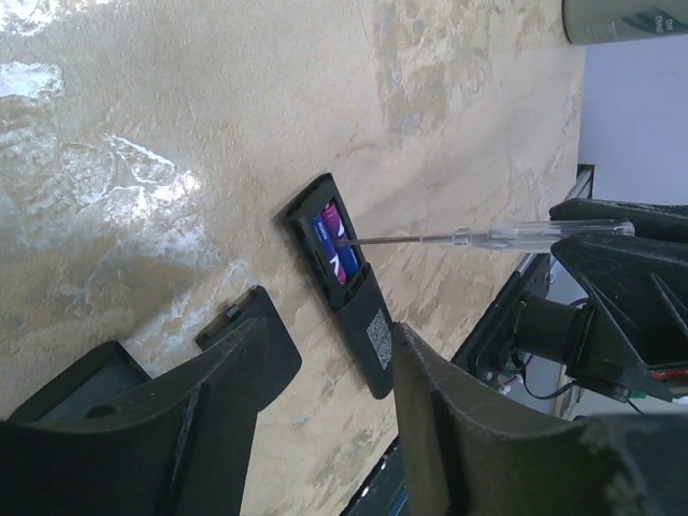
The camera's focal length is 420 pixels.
* **the screwdriver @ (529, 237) lateral side relative to the gripper:** right
* **the purple battery @ (320, 230) along-axis distance ahead of gripper:** 3 inches
* **the screwdriver observed depth:** 7 inches
